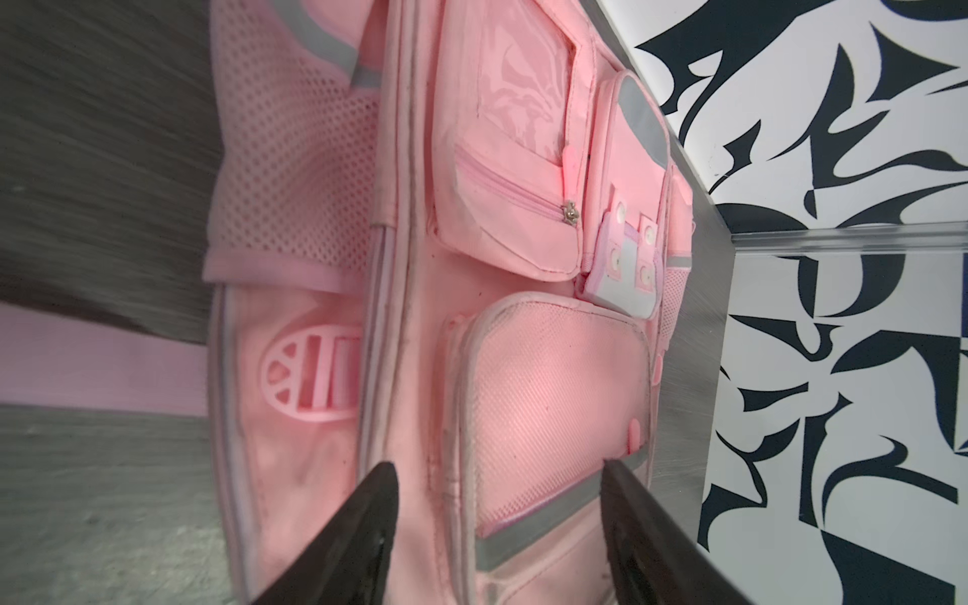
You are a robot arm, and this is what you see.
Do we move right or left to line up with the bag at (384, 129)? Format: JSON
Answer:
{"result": "left"}
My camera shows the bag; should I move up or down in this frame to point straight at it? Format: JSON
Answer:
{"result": "up"}
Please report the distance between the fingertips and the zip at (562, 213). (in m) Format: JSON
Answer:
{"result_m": 0.163}
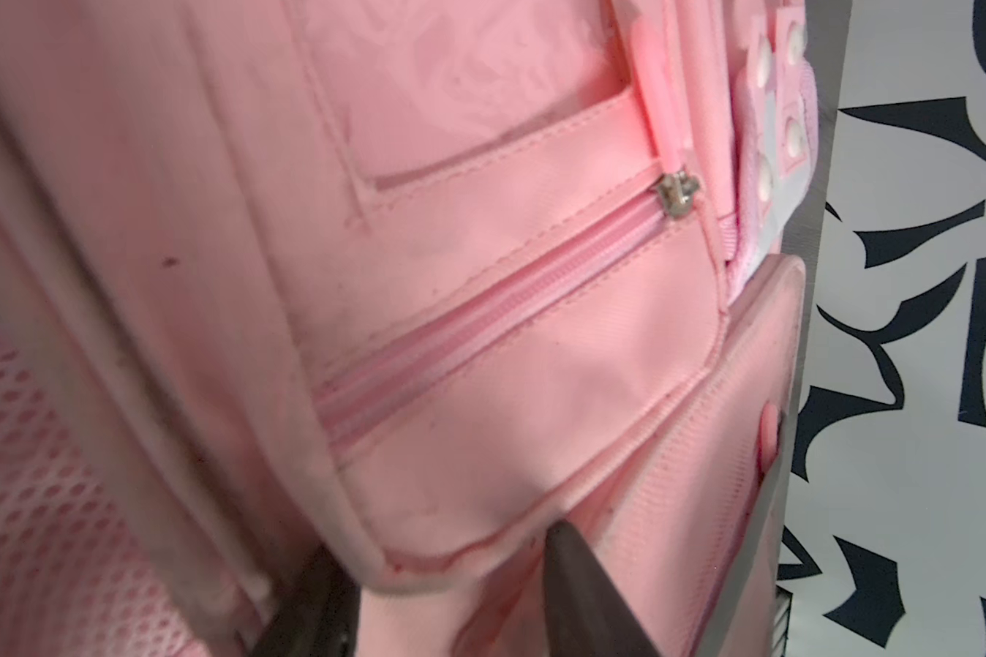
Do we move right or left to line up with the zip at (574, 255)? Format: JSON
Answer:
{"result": "right"}
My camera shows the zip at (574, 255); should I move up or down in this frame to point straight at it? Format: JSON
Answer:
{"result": "up"}
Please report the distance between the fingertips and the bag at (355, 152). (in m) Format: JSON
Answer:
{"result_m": 0.073}
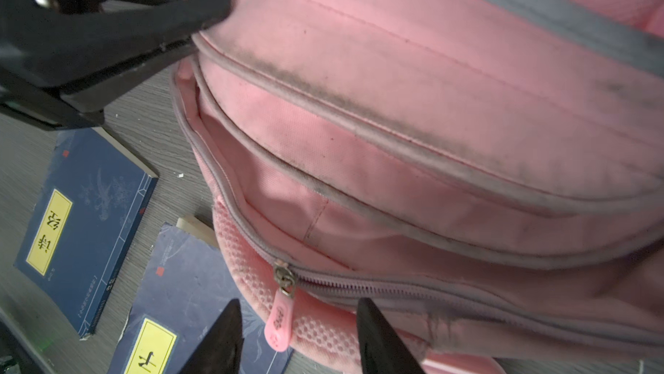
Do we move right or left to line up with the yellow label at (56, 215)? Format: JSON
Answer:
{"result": "left"}
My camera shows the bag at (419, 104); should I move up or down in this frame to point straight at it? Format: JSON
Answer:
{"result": "up"}
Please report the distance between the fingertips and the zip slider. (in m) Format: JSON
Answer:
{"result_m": 0.026}
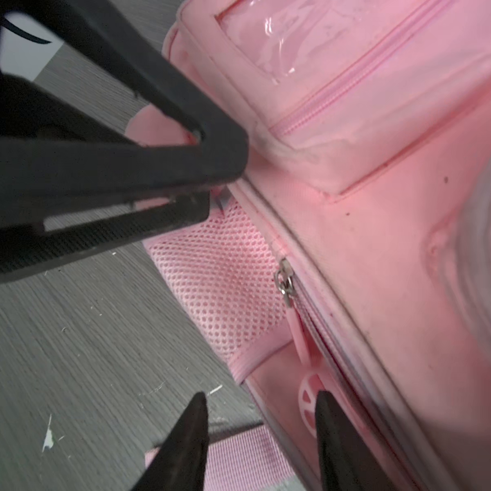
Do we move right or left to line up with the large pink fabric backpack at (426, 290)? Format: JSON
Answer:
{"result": "right"}
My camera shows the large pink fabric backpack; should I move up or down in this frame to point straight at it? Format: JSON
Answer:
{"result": "up"}
